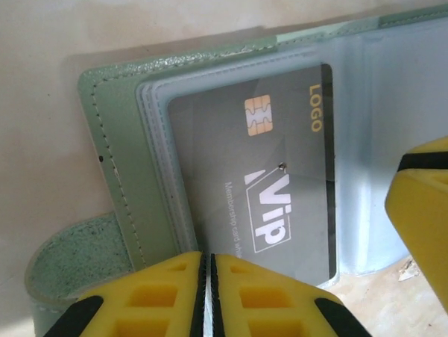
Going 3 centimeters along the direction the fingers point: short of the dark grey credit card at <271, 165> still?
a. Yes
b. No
b. No
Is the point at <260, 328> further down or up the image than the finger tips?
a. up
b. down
b. down
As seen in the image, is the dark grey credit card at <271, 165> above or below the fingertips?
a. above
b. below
a. above
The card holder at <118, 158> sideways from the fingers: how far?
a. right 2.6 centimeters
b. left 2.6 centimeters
b. left 2.6 centimeters
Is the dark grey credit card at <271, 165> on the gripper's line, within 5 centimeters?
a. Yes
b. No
a. Yes
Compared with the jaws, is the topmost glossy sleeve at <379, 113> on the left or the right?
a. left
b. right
b. right
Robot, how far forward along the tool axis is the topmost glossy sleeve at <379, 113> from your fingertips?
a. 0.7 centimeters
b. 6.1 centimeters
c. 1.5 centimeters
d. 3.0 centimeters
d. 3.0 centimeters
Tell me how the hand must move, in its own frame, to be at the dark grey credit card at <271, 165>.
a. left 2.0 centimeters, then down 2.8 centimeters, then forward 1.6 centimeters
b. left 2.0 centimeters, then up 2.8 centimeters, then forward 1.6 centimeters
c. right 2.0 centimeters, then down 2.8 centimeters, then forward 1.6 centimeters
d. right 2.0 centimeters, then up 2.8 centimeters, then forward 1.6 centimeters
d. right 2.0 centimeters, then up 2.8 centimeters, then forward 1.6 centimeters
